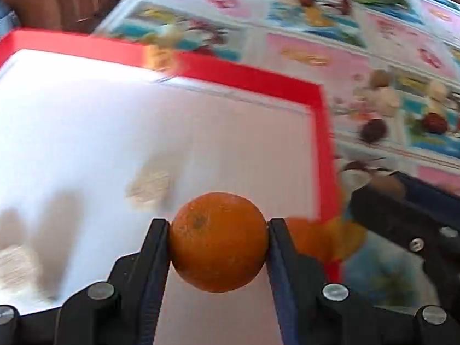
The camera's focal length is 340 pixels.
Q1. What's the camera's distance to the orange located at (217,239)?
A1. Approximately 10.0 centimetres.

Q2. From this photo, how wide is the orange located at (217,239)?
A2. Approximately 3.2 centimetres.

